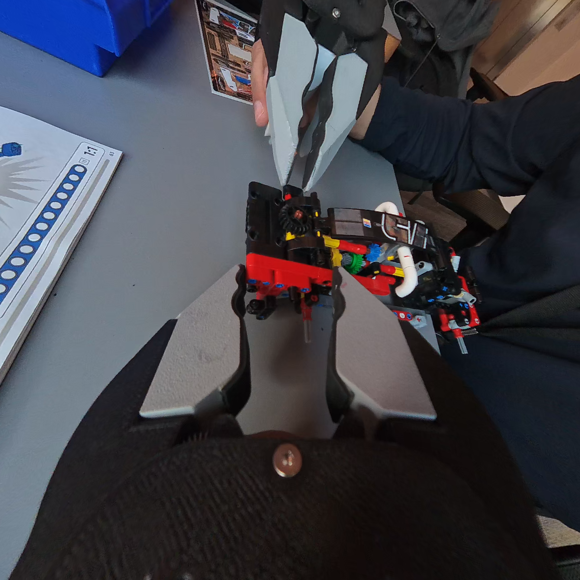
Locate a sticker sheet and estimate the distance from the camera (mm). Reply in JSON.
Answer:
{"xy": [229, 53], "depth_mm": 292}

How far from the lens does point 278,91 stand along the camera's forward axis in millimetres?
154

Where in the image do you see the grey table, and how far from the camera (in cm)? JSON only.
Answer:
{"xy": [157, 157], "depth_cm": 19.0}

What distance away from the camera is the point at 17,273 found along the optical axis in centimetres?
12.3

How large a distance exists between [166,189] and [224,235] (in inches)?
2.11

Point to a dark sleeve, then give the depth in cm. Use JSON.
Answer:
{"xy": [455, 141], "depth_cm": 33.2}

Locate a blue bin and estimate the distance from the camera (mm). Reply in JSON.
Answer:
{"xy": [78, 31], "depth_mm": 170}

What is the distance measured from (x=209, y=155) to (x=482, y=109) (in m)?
0.36

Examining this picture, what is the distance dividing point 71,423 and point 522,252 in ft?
1.23

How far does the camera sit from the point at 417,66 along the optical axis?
717 millimetres

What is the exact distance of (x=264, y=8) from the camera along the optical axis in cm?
15.0

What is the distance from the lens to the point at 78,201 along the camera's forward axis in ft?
0.49

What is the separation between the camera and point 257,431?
5.59 inches

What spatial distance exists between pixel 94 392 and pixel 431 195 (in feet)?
6.68

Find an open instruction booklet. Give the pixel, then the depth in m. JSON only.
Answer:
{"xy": [47, 219], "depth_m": 0.139}

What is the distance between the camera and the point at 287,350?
0.558 feet

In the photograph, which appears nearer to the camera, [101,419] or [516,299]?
[101,419]

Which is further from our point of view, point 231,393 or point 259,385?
point 259,385

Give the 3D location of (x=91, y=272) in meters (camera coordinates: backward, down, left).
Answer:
(-0.140, -0.010, 0.114)

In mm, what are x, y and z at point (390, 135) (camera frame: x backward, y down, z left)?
(-311, -198, -128)

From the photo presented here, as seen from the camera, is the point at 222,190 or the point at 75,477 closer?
the point at 75,477

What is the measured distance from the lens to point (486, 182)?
13.51 inches
